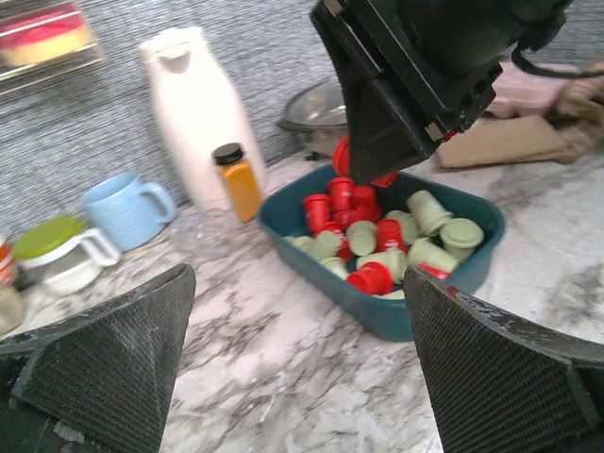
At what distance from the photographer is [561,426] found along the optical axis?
2.35 inches

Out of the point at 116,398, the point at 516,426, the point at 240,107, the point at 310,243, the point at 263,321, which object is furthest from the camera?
the point at 240,107

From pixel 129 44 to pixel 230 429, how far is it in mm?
552

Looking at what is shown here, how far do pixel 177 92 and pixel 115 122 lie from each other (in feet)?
0.569

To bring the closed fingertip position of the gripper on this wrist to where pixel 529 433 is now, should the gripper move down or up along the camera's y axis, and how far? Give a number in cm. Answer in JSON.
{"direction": "down", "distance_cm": 2.0}

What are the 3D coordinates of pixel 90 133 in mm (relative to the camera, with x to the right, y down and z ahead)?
(-332, -148, 575)

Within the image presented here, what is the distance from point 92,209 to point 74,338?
48.8 centimetres

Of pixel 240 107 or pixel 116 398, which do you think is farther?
pixel 240 107

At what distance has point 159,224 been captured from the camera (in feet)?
1.814

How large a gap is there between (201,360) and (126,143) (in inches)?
16.22

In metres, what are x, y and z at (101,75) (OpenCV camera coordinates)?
(-0.303, -0.231, 0.554)

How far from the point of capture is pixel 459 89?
190 mm

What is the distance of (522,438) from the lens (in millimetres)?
70

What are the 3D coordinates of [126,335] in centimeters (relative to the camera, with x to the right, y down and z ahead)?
(-4.6, 2.8, 9.6)

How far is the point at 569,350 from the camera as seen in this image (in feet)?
0.215

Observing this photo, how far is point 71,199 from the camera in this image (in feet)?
1.946

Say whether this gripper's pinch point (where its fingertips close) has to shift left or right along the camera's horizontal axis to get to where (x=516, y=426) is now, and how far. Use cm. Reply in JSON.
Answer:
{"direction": "right", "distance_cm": 4.7}

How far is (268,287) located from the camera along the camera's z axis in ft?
1.376

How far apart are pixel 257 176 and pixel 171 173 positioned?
185mm

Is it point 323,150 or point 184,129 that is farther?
point 323,150

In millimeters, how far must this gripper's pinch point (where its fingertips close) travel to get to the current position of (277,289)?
269

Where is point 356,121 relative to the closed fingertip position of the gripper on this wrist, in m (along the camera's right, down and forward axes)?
(0.041, -0.086, 0.088)

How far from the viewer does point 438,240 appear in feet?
1.228

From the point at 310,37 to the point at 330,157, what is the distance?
9.82 inches

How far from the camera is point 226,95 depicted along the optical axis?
512 mm

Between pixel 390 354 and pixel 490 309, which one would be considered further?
pixel 390 354

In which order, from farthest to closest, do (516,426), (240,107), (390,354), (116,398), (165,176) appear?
(165,176)
(240,107)
(390,354)
(116,398)
(516,426)
